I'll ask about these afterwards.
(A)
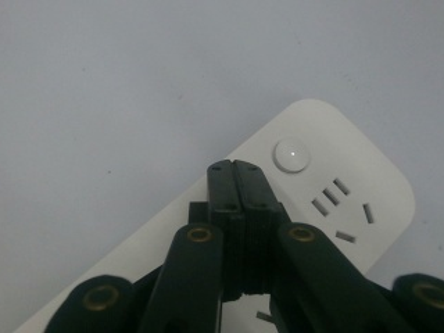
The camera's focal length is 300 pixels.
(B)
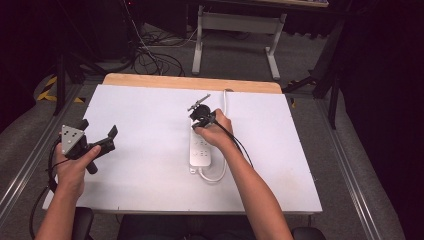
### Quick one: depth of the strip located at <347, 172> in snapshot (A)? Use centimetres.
13 cm

